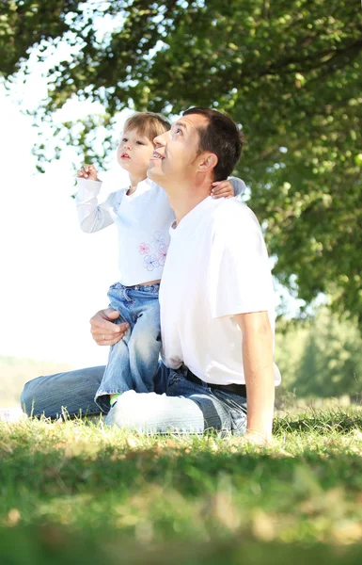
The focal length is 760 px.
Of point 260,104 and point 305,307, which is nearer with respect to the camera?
point 260,104

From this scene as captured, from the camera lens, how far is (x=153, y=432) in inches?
162

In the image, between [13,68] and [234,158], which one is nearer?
[234,158]

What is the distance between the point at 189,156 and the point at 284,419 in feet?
7.38

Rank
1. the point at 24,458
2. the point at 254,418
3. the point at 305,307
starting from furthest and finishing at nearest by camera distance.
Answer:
the point at 305,307 > the point at 254,418 > the point at 24,458

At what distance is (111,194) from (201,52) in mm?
5237

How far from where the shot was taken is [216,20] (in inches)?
427

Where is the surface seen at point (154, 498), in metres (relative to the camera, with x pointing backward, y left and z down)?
(-2.12, 0.07, 0.60)

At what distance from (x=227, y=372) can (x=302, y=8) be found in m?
7.89

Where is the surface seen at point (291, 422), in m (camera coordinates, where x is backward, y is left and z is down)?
(-5.65, -0.83, 1.04)

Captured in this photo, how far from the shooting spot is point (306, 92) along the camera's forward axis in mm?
10891

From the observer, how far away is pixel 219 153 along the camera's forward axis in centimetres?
469

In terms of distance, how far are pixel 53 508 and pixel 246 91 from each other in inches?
357

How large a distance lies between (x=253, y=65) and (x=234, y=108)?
620mm

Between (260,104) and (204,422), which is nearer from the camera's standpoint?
(204,422)

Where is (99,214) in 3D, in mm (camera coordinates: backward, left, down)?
(-5398, 581, -484)

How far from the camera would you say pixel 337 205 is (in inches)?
541

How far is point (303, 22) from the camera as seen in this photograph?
10.4m

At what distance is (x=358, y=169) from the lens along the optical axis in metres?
13.9

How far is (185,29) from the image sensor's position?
9.88m

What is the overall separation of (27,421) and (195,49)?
6.83 metres

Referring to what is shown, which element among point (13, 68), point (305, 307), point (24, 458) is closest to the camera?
point (24, 458)

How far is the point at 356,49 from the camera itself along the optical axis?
10648mm
